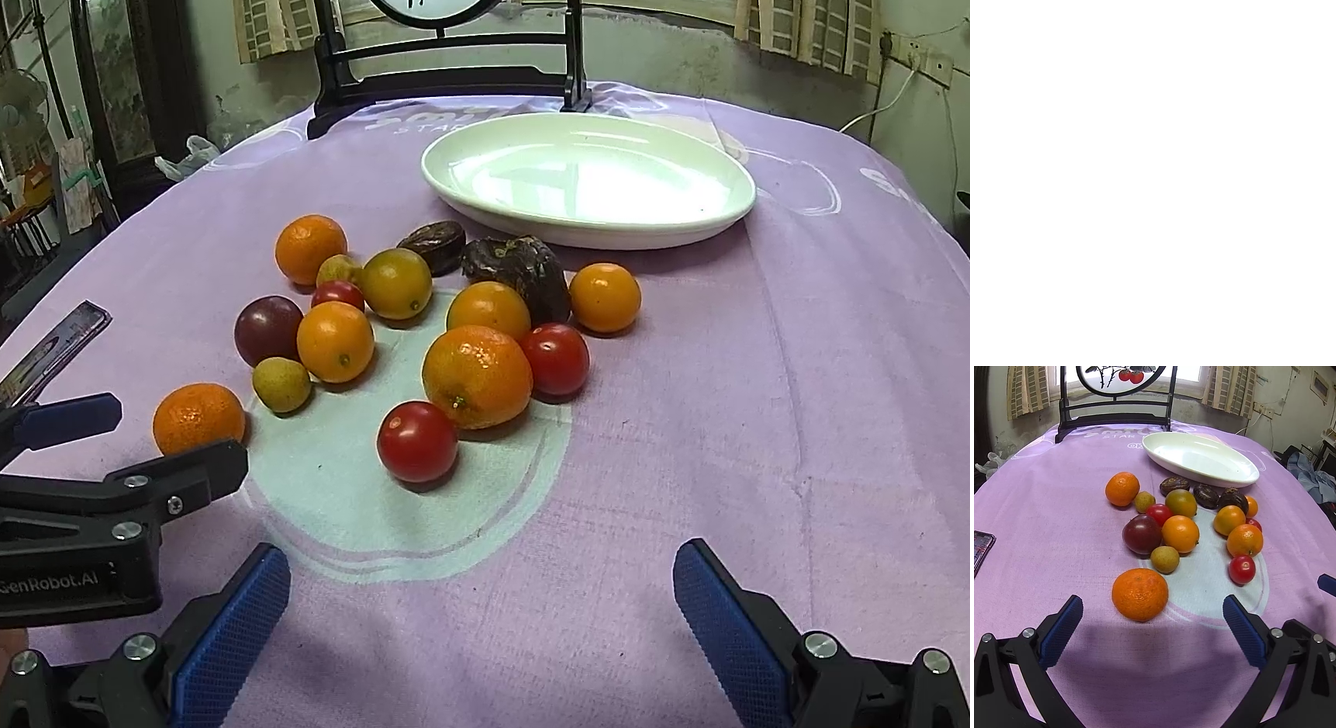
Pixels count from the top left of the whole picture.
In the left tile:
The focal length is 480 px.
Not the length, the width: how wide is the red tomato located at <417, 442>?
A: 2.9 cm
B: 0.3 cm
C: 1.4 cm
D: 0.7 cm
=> A
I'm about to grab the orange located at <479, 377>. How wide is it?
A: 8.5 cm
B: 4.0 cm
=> B
